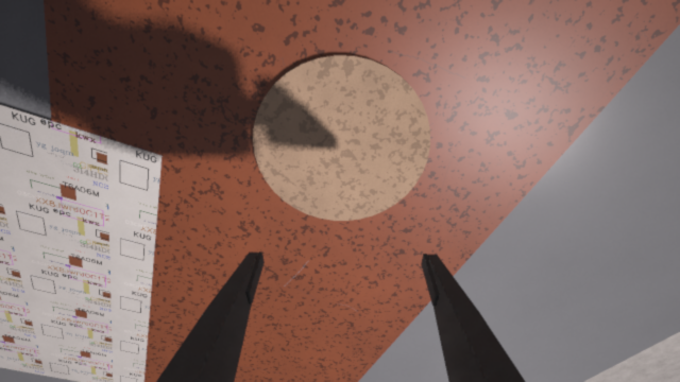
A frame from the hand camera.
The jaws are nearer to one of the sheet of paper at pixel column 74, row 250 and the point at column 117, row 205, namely the point at column 117, row 205.
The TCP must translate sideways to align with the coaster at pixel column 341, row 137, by 0.001 metres left.
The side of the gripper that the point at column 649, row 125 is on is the right.
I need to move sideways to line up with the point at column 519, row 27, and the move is 0.081 metres right.
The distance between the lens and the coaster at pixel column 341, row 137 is 0.167 metres.
